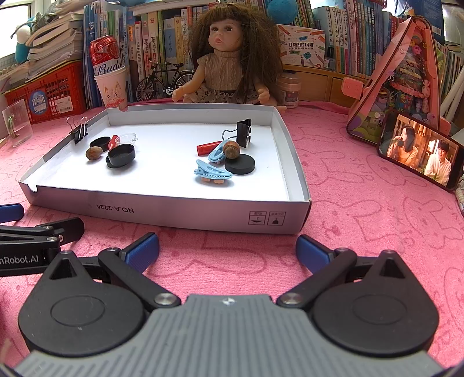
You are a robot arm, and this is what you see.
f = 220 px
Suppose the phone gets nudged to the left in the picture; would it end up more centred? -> yes
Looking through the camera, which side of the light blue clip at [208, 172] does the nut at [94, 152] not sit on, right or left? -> right
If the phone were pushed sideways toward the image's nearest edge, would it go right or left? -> right
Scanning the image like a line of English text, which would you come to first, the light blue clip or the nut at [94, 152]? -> the nut
